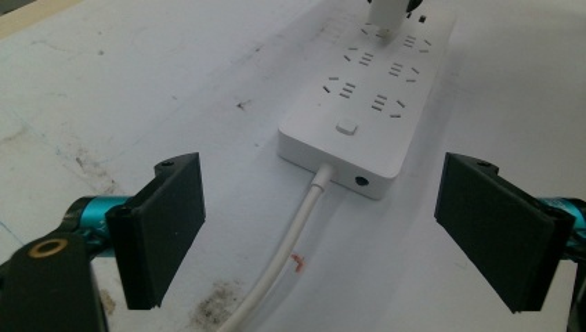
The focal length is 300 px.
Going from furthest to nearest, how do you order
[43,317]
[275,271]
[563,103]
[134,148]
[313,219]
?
[563,103] → [134,148] → [313,219] → [275,271] → [43,317]

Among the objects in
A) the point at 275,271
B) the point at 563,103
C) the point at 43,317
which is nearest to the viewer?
the point at 43,317

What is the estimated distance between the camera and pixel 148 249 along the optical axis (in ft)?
0.23

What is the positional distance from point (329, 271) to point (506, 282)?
0.386ft

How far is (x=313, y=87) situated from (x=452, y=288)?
0.533 feet

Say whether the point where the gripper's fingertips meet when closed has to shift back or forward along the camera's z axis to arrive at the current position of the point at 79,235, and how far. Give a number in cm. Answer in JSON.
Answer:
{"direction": "back", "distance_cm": 4.6}

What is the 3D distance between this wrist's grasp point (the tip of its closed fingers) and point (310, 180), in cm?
10.4

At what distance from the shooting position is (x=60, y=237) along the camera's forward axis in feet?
0.22

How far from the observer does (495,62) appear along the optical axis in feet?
0.98

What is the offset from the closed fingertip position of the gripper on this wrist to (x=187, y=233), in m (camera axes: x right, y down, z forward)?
(-0.042, 0.013, -0.022)

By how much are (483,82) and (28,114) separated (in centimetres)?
39.9

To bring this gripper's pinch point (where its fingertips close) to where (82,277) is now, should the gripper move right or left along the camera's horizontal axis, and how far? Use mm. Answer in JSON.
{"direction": "left", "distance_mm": 48}

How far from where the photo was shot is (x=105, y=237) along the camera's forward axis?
7.4cm

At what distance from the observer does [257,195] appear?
0.21m

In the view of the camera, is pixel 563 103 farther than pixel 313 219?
Yes

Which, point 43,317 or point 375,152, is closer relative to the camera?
point 43,317

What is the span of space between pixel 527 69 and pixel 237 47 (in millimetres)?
287

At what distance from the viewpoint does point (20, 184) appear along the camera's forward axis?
0.21 metres

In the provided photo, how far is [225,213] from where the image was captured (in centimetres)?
20.1

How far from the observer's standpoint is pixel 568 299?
17.9 cm

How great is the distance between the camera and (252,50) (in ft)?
0.97

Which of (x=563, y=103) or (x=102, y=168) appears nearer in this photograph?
(x=102, y=168)

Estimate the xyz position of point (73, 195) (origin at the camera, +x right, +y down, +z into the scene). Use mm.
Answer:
(-151, 20, 205)

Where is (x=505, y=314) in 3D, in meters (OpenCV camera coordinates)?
(0.124, 0.087, 0.174)

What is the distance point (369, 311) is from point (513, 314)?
0.278ft

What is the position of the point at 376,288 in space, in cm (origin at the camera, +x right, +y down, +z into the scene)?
(5.0, 7.3, 17.9)
